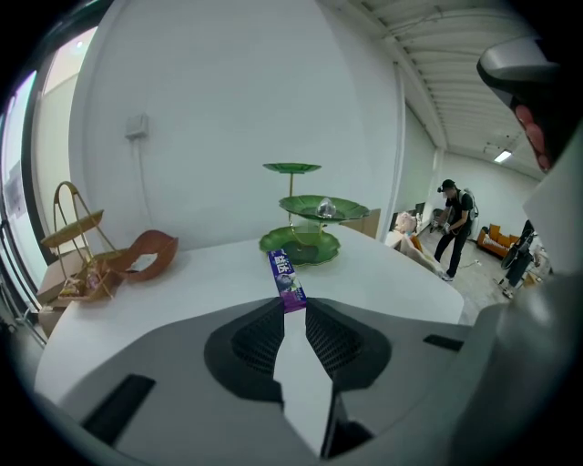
Operator: I'd like the distance from the camera to the spot at pixel (278, 182). [cm] Tell me briefly.
Robot: It's roughly 65 cm from the lens.
Operator: Camera-to-white table at pixel (183, 282) range in cm? Tell me briefly. It may not be in the frame, in which case answer 'not visible'.
Robot: The white table at pixel (183, 282) sits about 30 cm away.
Operator: Where in the image do you see the slim purple packet, and how far from the camera (in cm)? It may not be in the frame, in which case answer 'not visible'.
Robot: (287, 275), 12 cm
